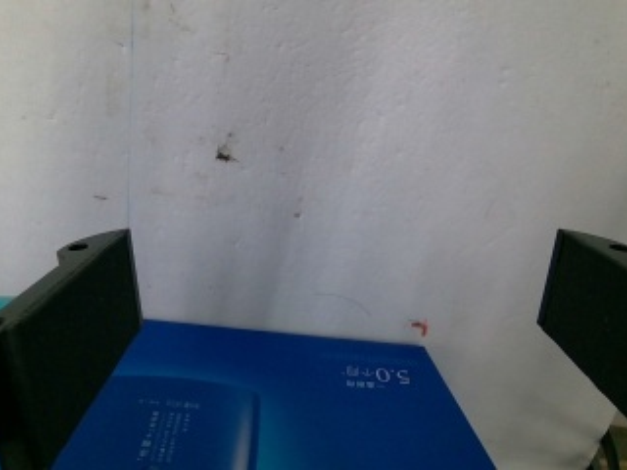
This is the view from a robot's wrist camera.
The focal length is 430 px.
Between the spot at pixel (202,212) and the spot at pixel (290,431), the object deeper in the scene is the spot at pixel (202,212).
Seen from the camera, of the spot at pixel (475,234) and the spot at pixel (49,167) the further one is the spot at pixel (475,234).
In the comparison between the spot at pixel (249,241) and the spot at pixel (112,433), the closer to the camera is the spot at pixel (112,433).
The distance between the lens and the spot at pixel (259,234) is 20.1 centimeters.
